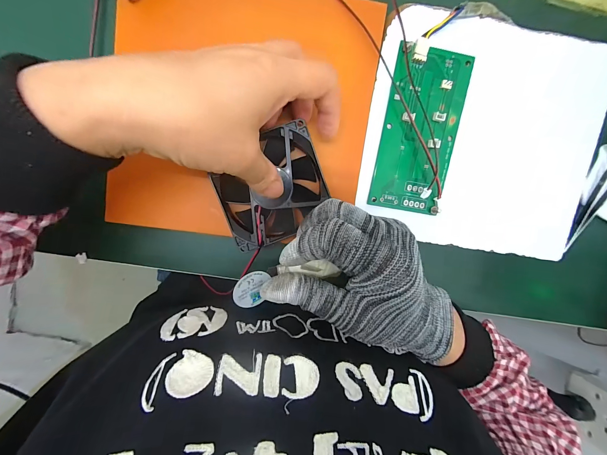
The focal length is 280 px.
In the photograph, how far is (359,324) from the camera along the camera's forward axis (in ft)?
0.564

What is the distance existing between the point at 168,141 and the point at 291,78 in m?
0.075

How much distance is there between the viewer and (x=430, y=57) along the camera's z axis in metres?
0.229

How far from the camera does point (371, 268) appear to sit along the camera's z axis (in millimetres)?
157

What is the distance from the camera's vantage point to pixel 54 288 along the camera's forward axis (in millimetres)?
1058

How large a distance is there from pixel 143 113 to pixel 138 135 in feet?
0.035

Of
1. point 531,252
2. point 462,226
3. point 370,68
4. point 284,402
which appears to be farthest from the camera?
point 462,226

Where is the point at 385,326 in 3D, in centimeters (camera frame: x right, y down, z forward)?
(5.1, 6.2, 17.3)

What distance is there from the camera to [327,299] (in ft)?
0.583

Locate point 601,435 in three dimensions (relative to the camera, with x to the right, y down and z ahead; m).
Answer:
(0.429, 0.300, 0.398)

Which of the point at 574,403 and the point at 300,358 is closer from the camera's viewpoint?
the point at 300,358

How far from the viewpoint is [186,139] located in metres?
0.130

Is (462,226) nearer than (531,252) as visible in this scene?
No

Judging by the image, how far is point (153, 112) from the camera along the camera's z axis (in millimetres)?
118

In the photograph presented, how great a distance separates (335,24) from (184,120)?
0.164m

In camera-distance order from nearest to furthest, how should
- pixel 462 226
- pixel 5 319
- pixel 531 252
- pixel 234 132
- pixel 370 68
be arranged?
1. pixel 234 132
2. pixel 370 68
3. pixel 531 252
4. pixel 462 226
5. pixel 5 319

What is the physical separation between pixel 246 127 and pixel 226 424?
0.526 ft

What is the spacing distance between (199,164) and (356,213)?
0.094m

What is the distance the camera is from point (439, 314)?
0.201 m

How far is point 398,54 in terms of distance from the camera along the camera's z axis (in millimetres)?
229

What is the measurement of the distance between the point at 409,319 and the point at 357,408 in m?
0.061

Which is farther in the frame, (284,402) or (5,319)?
(5,319)

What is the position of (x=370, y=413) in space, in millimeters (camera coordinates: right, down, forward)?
(39, 110, 164)
